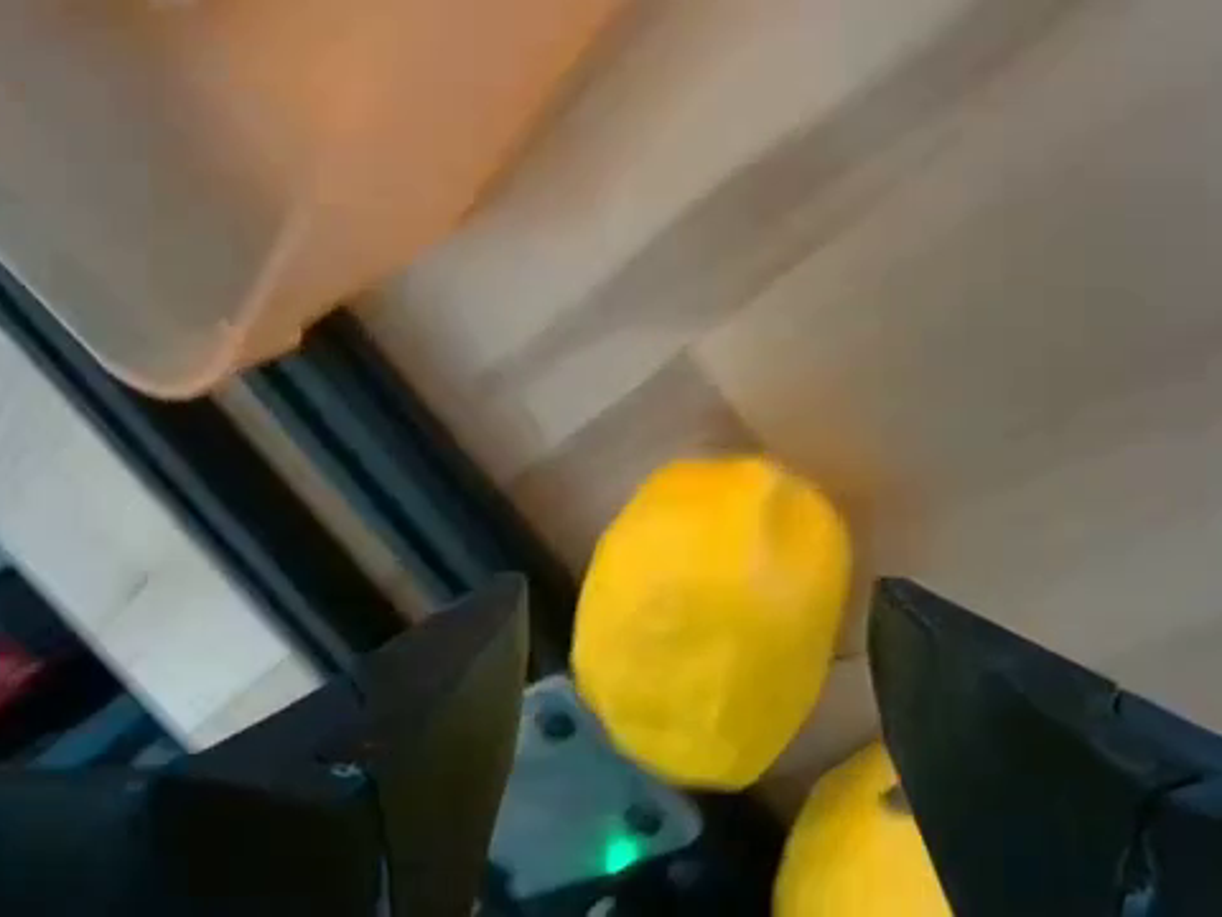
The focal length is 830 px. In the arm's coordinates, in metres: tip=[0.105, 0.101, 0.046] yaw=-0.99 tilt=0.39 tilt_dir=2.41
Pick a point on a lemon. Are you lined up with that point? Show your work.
Lemon: pixel (711, 607)
Where the gripper would land: (745, 490)
Error right in the image ≈ -0.002 m
Error up in the image ≈ -0.016 m
Image right, in the arm's axes = (cos(yaw), sin(yaw)) = (cos(-0.99), sin(-0.99)) = (0.549, -0.836)
Image up, in the arm's axes = (-sin(yaw), cos(yaw)) = (0.836, 0.549)
Move = error right × image right + error up × image up = -0.002 × (0.549, -0.836) + (-0.016) × (0.836, 0.549) = (-0.014, -0.007) m
New position = tip + move = (0.105, 0.101) + (-0.014, -0.007) = (0.091, 0.094) m
Length of the move = √((-0.014)² + (-0.007)²) = 0.016 m
Lined up (within 0.02 m)? 0.016 < 0.02, so yes
